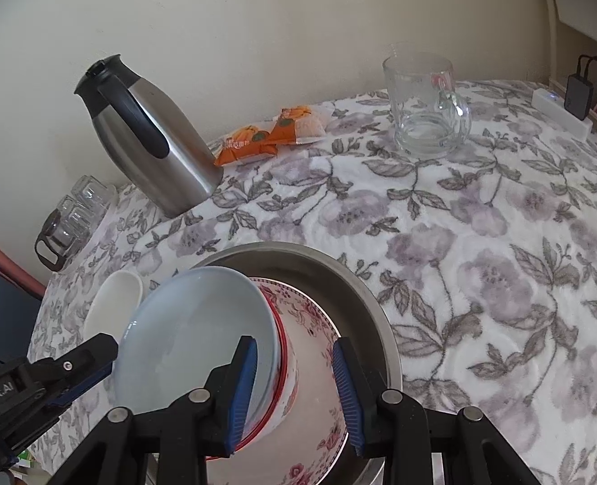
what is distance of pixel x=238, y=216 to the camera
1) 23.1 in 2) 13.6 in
2

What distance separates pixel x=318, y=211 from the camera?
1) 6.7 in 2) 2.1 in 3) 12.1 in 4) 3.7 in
3

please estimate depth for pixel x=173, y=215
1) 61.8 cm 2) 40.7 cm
2

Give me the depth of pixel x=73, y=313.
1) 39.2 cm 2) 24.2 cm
1

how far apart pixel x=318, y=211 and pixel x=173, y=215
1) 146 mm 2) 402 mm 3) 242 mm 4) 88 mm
3

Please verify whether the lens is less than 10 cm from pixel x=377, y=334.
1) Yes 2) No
2

